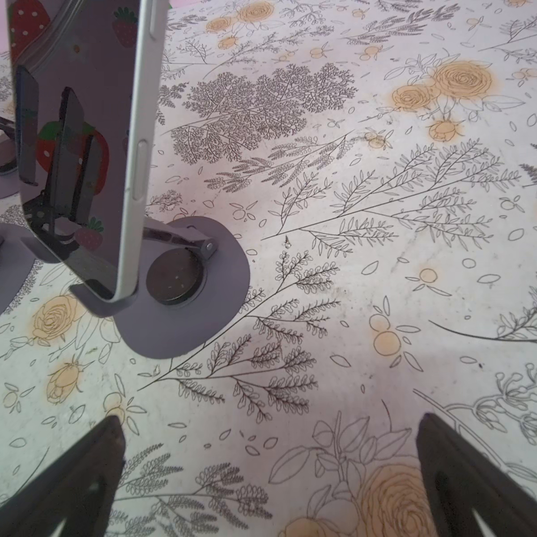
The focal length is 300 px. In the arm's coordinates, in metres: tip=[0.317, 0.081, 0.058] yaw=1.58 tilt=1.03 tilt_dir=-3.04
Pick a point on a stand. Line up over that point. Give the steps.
Stand: at (171, 289)
Spot straight below the gripper: (283, 440)
Offset right in the image ~ -0.062 m
Offset up in the image ~ 0.072 m
Image right, in the arm's axes = (cos(yaw), sin(yaw)) = (cos(1.58), sin(1.58)) = (-0.009, 1.000)
Image up, in the arm's axes = (-sin(yaw), cos(yaw)) = (-1.000, -0.009)
Move = offset right * image right + offset up * image up = -0.062 * (-0.009, 1.000) + 0.072 * (-1.000, -0.009) = (-0.071, -0.063) m
Goal = tip + move = (0.317, 0.081) + (-0.071, -0.063) = (0.246, 0.018) m
Length of the move = sqrt((-0.071)**2 + (-0.063)**2) = 0.095 m
Lined up before the move (within 0.02 m)? 0.095 >= 0.02, so no
